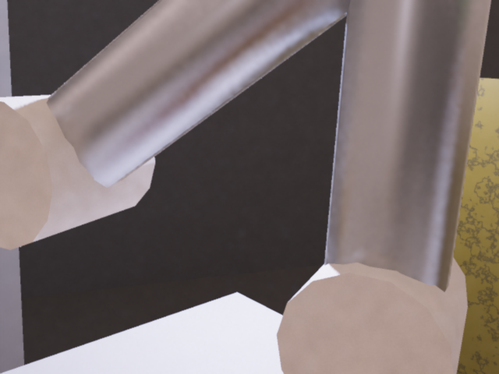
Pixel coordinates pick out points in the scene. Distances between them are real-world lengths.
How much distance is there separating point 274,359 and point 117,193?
0.968 feet

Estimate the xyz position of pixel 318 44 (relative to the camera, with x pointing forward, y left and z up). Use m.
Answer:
(3.011, -0.388, 0.800)

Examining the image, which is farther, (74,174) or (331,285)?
(74,174)

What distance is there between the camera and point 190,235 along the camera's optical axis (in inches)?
117.56

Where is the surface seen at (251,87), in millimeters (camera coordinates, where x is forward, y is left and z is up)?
(2918, -11, 542)

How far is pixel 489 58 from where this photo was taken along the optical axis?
350.5cm

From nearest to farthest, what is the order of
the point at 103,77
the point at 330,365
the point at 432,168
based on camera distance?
the point at 432,168, the point at 330,365, the point at 103,77

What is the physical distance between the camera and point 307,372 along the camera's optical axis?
320 mm

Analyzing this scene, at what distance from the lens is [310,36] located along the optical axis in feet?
1.050

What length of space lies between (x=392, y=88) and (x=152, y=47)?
0.142 meters

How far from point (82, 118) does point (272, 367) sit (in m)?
0.358

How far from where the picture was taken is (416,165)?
28.9cm

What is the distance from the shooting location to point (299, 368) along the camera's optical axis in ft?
1.056

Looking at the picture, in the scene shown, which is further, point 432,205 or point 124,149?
point 124,149

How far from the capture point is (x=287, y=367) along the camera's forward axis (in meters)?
0.325

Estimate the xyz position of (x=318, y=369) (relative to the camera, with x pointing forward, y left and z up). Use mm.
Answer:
(316, -41, -108)

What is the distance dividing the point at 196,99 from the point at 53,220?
0.123 m

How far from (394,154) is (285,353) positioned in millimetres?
135

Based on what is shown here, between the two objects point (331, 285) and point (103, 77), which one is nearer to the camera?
point (331, 285)

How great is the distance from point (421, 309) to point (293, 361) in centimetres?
8.6

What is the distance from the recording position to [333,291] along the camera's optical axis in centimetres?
30.3

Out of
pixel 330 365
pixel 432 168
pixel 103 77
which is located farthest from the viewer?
pixel 103 77

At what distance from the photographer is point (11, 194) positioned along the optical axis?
351 mm
